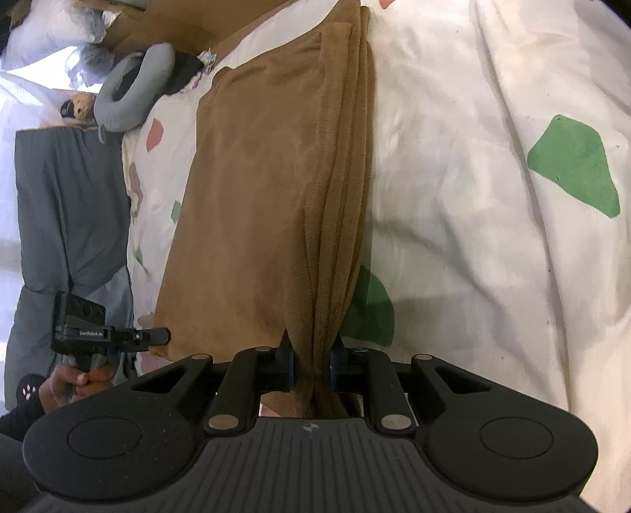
The grey U-shaped neck pillow seen at [133, 94] or the grey blanket seen at [71, 205], farther from camera? Use a full sentence.
Answer: When the grey U-shaped neck pillow seen at [133, 94] and the grey blanket seen at [71, 205] are compared by camera distance, the farther is the grey blanket.
How much distance separates the camera from the folded brown soft-fabric garment seen at [272, 205]? Use a full sentence.
Answer: The depth of the folded brown soft-fabric garment seen at [272, 205] is 170mm.
Which of these is closer to the viewer: the spot at [383, 261] or the spot at [328, 284]? Use a full sentence.
Answer: In this photo, of the spot at [383, 261] and the spot at [328, 284], the one closer to the camera is the spot at [328, 284].
Distance of the spot at [118, 152] from the lens? Use a full sentence.
Answer: From the look of it, the spot at [118, 152] is 621mm from the camera.
Which has the larger distance to the camera, the spot at [263, 206] or the spot at [504, 334]? Use a full sentence.
Answer: Seen from the camera, of the spot at [263, 206] and the spot at [504, 334] the further one is the spot at [263, 206].
Looking at this photo, would you say the spot at [73, 353] is nearer to the camera than the spot at [533, 244]?
Answer: Nope.
what's the real distance the grey blanket seen at [71, 205] to the folded brown soft-fabric garment seen at [272, 205]
Use a full sentence.
Answer: Taking depth into account, the grey blanket seen at [71, 205] and the folded brown soft-fabric garment seen at [272, 205] are 783mm apart.
